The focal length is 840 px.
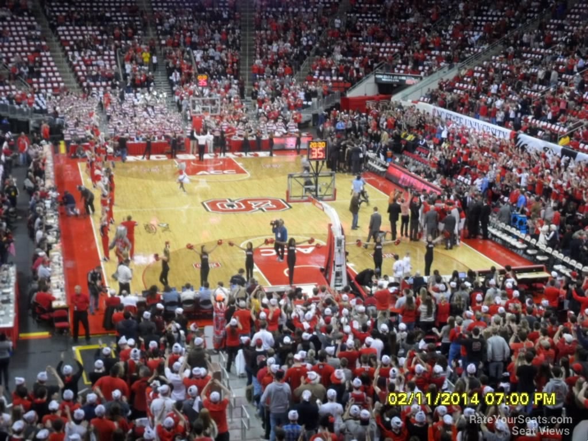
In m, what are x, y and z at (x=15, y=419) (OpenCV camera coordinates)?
(-3.79, 2.71, 11.42)

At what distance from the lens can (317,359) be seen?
1398cm

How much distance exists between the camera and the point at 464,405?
1224 cm

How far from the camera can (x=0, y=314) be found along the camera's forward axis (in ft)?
59.1

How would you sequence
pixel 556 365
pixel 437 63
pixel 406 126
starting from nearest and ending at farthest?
pixel 556 365 < pixel 406 126 < pixel 437 63

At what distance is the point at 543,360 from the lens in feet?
45.3

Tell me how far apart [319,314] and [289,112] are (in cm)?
2812

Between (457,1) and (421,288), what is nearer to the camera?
(421,288)

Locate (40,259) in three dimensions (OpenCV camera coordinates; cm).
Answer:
(-606, 93, 2008)

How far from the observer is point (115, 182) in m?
33.0

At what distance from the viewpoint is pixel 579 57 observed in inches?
1479

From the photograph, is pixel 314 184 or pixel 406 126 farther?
pixel 406 126

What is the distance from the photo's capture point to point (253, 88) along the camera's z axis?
46.4 m

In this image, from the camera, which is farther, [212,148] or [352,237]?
[212,148]

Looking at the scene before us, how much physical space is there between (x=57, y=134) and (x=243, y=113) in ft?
29.6

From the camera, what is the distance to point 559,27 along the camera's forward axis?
4250cm

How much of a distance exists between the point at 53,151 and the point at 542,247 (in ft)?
75.2

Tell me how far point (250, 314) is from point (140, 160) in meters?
21.9

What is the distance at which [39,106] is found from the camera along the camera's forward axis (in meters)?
41.5

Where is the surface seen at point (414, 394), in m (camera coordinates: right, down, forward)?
(1.72, 2.49, 11.99)

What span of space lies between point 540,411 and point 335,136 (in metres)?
24.6

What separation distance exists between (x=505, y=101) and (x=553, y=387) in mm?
25593

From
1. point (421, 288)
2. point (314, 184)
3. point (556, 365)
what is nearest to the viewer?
point (556, 365)
